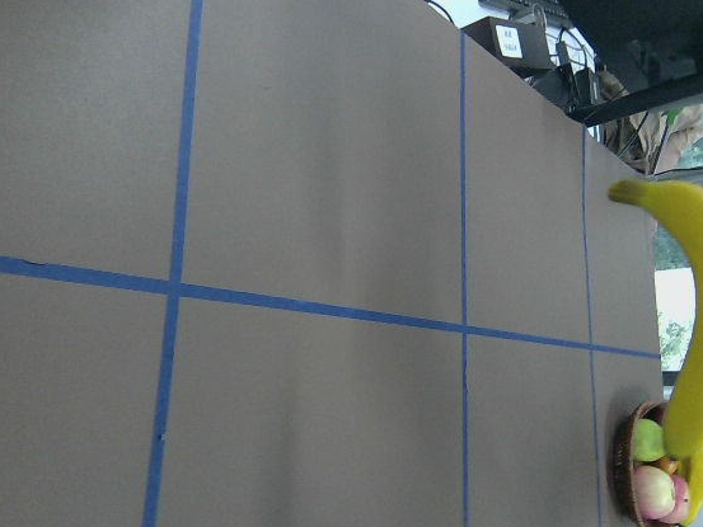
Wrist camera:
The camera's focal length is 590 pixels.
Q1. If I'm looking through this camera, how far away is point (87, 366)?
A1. ~377 mm

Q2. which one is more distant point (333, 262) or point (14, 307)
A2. point (333, 262)

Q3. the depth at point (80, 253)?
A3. ~381 mm

